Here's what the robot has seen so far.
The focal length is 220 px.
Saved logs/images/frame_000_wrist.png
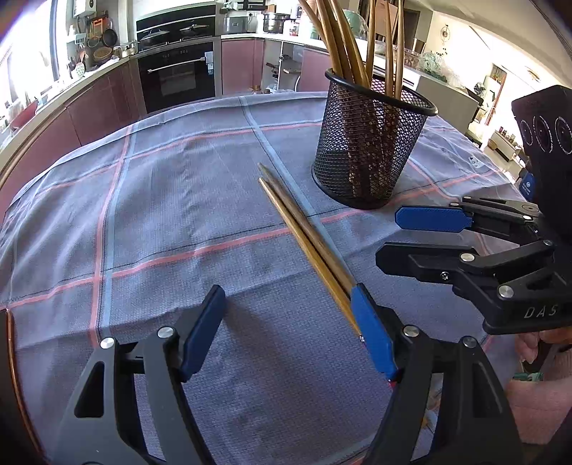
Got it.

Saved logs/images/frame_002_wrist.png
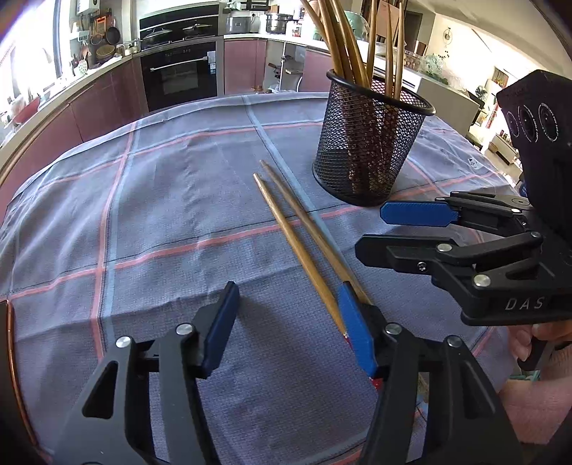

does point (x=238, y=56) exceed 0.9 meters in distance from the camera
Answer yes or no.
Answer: yes
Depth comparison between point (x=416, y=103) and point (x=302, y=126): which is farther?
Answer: point (x=302, y=126)
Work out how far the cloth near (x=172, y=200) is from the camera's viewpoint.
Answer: 0.158 meters
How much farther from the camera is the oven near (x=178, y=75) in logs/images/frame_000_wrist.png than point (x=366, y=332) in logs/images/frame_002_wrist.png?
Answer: 1.426 meters
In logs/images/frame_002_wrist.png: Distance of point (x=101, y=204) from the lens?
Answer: 0.146 meters
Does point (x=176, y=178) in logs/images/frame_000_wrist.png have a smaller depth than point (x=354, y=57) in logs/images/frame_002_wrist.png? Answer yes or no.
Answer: no
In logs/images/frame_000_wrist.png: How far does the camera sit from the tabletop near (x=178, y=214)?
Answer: 0.150 meters
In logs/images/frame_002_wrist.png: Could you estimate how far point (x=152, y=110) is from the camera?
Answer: 1.654 meters
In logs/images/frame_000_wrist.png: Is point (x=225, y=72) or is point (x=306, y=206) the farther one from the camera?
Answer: point (x=225, y=72)
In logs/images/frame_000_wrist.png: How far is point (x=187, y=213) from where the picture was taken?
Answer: 0.151 meters
